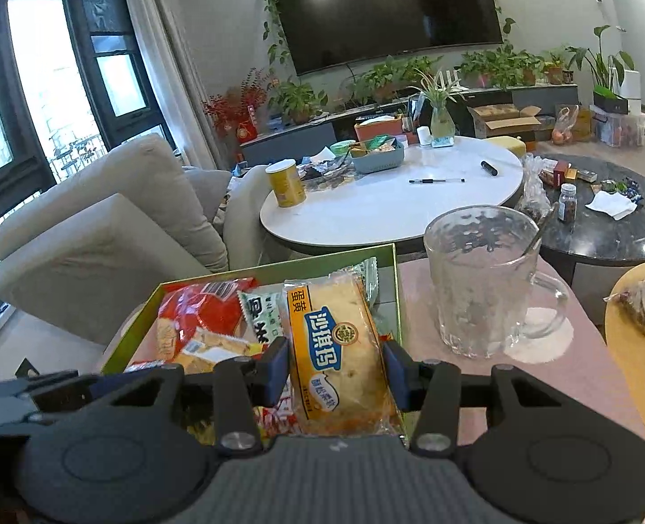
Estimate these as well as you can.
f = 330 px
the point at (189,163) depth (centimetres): 213.0
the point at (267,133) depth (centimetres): 227.8
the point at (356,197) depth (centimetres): 84.7
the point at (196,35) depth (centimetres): 196.6
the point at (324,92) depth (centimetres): 218.9
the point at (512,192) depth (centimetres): 65.7
